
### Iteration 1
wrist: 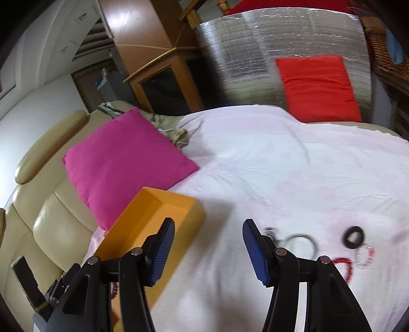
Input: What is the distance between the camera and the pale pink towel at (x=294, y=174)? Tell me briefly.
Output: Its depth is about 0.34 meters.
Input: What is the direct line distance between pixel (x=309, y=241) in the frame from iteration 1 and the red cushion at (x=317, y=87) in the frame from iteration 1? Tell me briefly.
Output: Around 0.70 meters, point to point.

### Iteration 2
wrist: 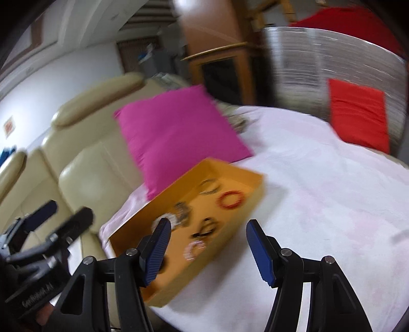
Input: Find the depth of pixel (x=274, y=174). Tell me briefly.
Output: Somewhere near 0.43 meters.
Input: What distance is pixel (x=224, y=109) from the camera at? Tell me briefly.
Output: 0.79 meters, roughly.
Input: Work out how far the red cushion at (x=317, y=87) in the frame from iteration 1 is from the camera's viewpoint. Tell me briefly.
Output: Around 0.50 meters.
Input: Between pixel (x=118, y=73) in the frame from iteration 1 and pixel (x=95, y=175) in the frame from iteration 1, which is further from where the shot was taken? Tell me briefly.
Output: Pixel (x=118, y=73) in the frame from iteration 1 sits farther back.
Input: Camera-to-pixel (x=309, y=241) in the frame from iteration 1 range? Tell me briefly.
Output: The depth is 0.22 meters.
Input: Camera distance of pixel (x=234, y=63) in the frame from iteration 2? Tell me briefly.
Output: 0.71 meters, roughly.
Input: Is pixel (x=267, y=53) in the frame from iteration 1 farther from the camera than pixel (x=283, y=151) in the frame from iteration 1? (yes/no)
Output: Yes
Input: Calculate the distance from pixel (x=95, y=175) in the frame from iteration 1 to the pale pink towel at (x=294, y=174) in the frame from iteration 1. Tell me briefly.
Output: About 0.55 meters, straight-line.
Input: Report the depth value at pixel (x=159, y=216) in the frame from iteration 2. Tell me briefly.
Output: Pixel (x=159, y=216) in the frame from iteration 2 sits about 0.41 meters away.
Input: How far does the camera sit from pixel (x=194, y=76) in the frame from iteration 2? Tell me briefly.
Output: The camera is 0.90 meters from pixel (x=194, y=76) in the frame from iteration 2.
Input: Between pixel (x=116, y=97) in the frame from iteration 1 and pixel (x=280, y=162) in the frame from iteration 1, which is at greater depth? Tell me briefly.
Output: Pixel (x=116, y=97) in the frame from iteration 1, by depth.
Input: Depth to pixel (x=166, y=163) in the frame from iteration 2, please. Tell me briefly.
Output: Maybe 0.45 meters.
